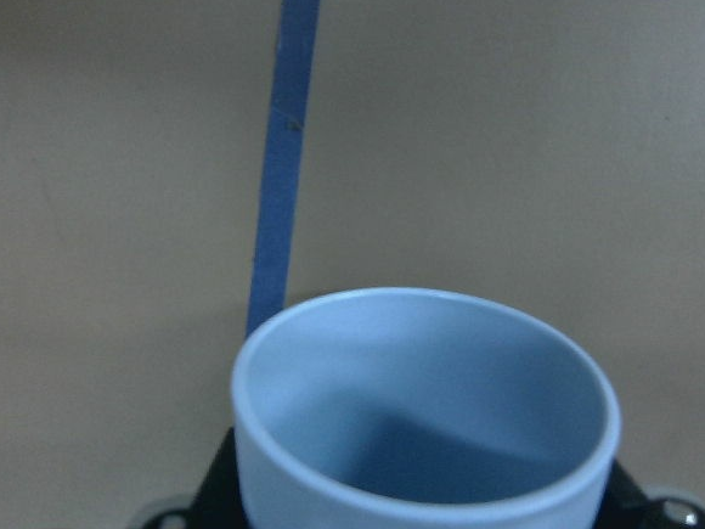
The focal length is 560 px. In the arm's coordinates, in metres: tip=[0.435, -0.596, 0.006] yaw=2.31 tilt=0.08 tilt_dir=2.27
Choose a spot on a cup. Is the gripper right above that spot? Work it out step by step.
Cup: at (456, 409)
Going straight down, the gripper lands at: (403, 443)
Offset right in the picture ≈ 0.014 m
Offset up in the picture ≈ 0.011 m
Picture right, in the arm's axes = (cos(yaw), sin(yaw)) = (cos(2.31), sin(2.31)) = (-0.674, 0.739)
Picture up, in the arm's axes = (-sin(yaw), cos(yaw)) = (-0.739, -0.674)
Move = offset right · picture right + offset up · picture up = 0.014 · (-0.674, 0.739) + 0.011 · (-0.739, -0.674) = (-0.018, 0.003) m
Goal = tip + move = (0.435, -0.596) + (-0.018, 0.003) = (0.417, -0.593) m
Length of the move = √((-0.018)² + 0.003²) = 0.018 m
Lined up (within 0.02 m)? 0.018 < 0.02, so yes
